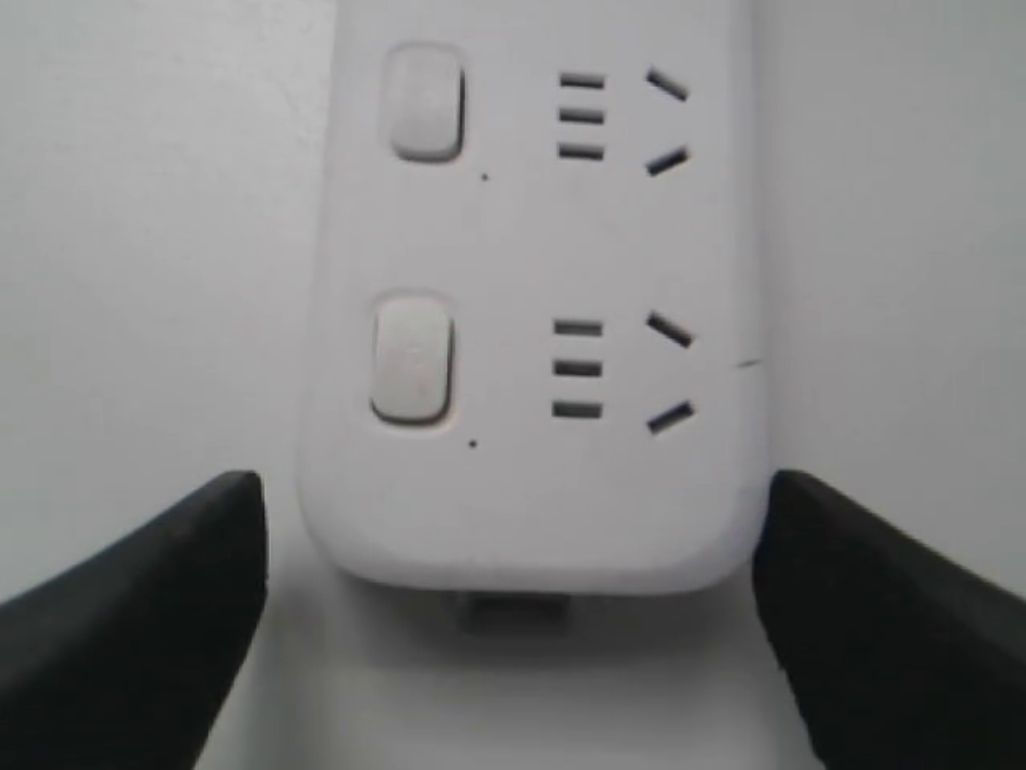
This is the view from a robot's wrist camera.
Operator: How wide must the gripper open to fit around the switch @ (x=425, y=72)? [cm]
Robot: Maybe 1.2 cm.
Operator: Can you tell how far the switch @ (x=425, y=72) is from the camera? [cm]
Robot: It's about 13.0 cm away.
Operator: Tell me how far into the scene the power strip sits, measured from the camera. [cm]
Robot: 11.7 cm.
